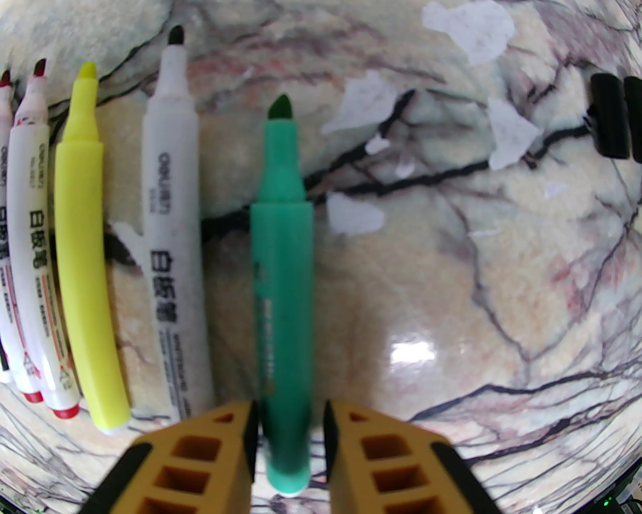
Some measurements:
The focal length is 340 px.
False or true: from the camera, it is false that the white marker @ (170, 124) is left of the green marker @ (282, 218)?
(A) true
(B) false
B
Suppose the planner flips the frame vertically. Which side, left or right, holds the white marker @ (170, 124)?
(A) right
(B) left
B
